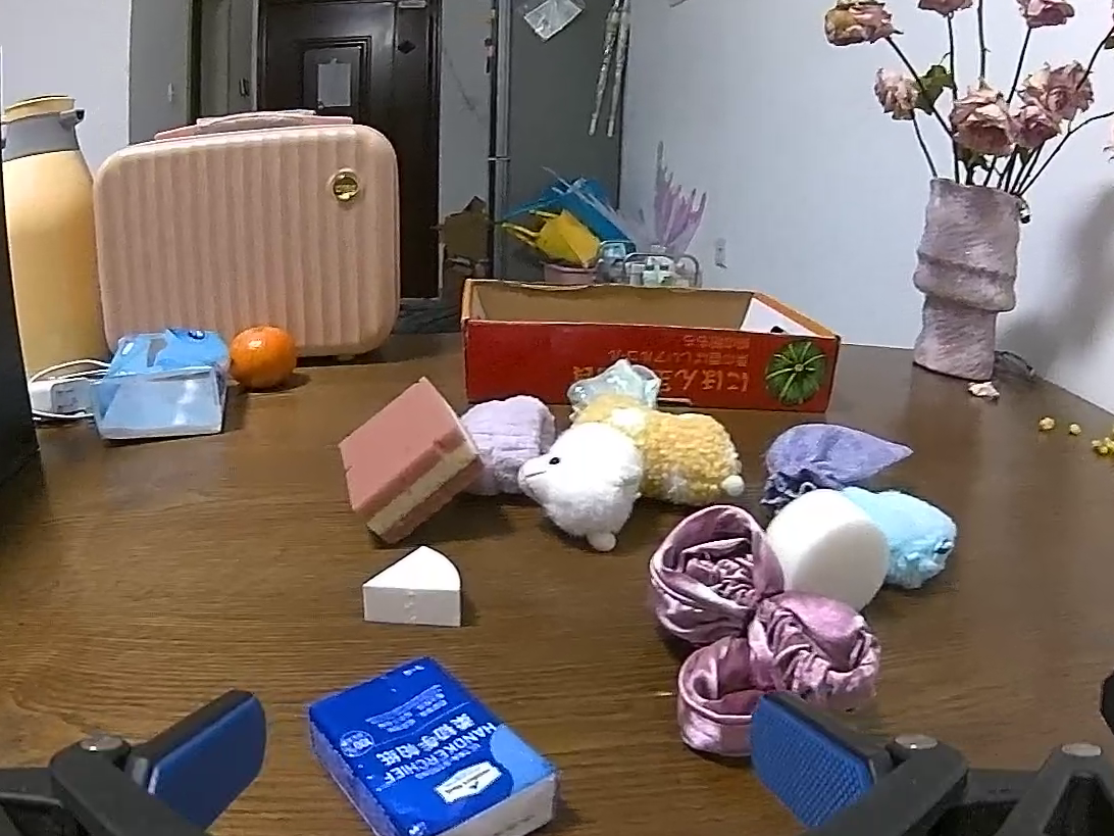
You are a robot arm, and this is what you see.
> Which is the shorter object by length in real life, the white wedge sponge seen at column 413, row 587 or the blue handkerchief pack?
A: the blue handkerchief pack
B: the white wedge sponge
B
> Which vertical direction in the frame gets the pink layered sponge seen at column 408, row 462 over to the blue handkerchief pack?
A: up
B: down
B
> Can you tell whether the blue handkerchief pack is farther from the camera or closer to it than the pink layered sponge seen at column 408, row 462?
A: closer
B: farther
A
> I need to know whether the pink layered sponge seen at column 408, row 462 is narrow enough for fingers that open to 100 mm. Is it?
A: No
B: Yes
B
